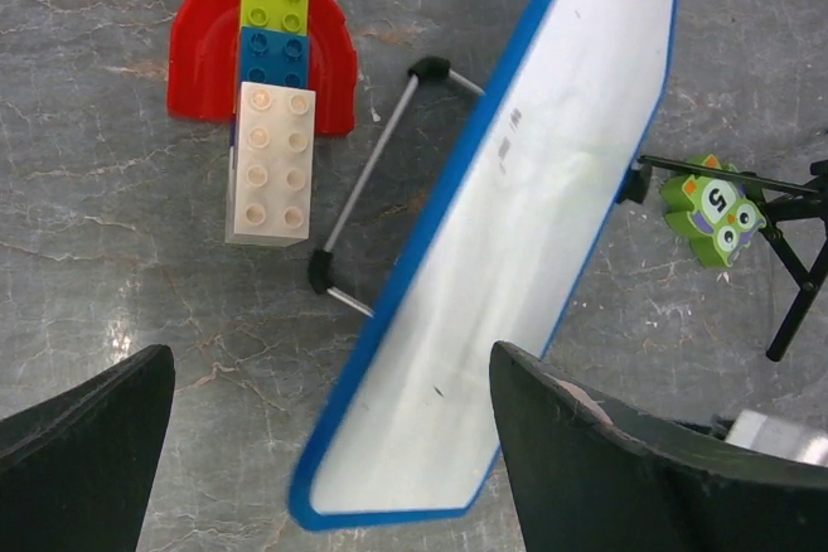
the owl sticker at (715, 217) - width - 0.049 metres
